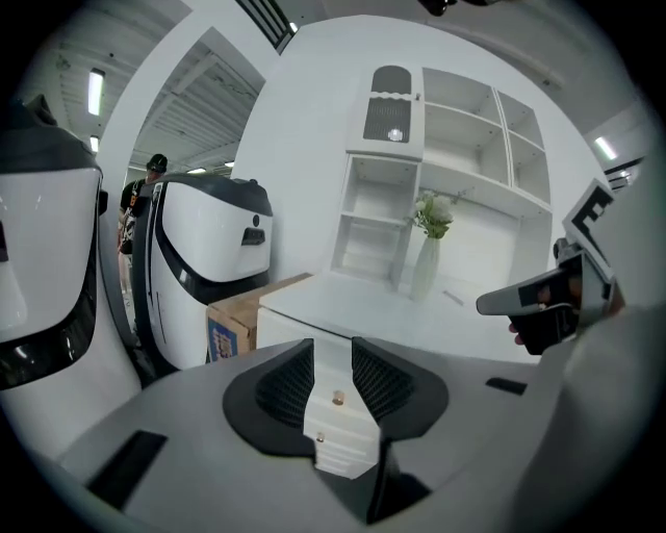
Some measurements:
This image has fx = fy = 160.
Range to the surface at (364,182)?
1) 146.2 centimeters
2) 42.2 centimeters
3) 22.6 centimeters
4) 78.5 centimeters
4) 78.5 centimeters
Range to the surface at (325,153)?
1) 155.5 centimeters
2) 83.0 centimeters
2) 83.0 centimeters
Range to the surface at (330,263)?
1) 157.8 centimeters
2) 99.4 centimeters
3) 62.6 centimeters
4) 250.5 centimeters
3) 62.6 centimeters
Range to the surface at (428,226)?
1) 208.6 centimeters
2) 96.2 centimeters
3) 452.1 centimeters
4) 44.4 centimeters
4) 44.4 centimeters
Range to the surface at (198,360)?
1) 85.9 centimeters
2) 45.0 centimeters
2) 45.0 centimeters
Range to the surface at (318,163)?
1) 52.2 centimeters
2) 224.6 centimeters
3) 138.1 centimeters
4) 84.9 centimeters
4) 84.9 centimeters
